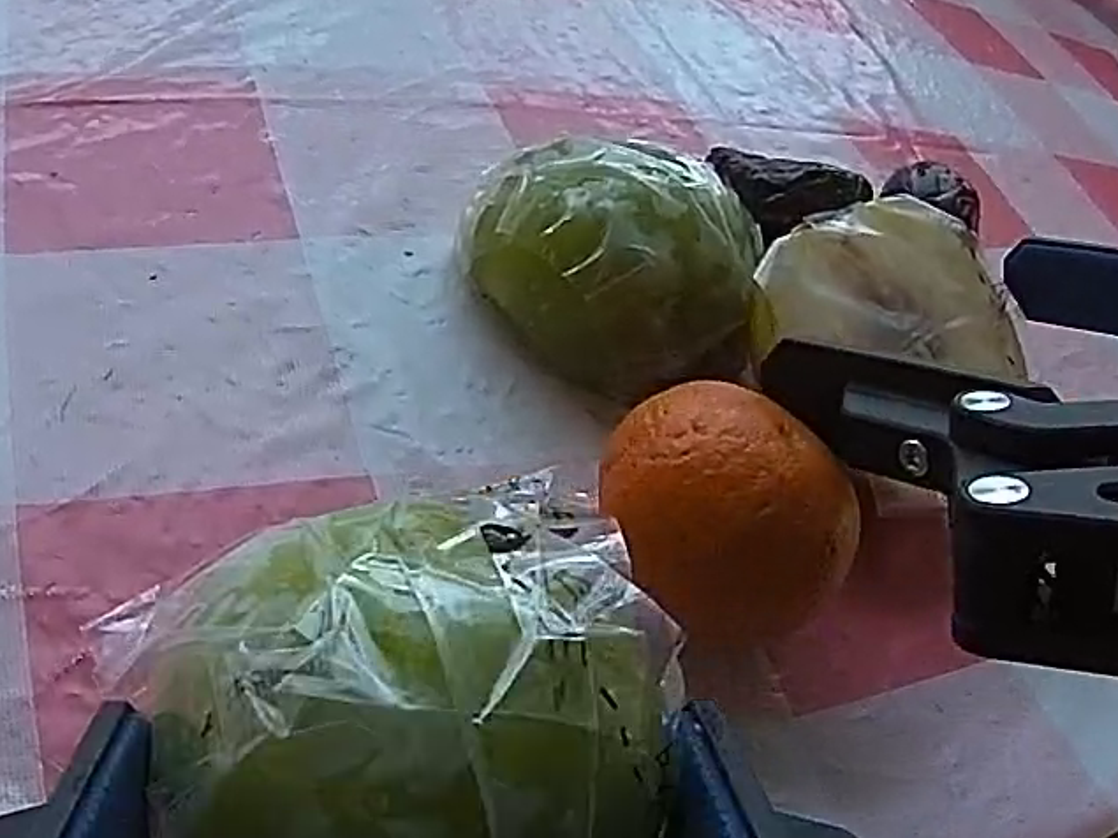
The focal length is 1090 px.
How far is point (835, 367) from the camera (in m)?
0.161
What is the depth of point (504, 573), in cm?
10.7
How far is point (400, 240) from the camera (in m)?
0.214
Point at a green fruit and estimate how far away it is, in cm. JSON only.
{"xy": [618, 254], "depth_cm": 18.4}
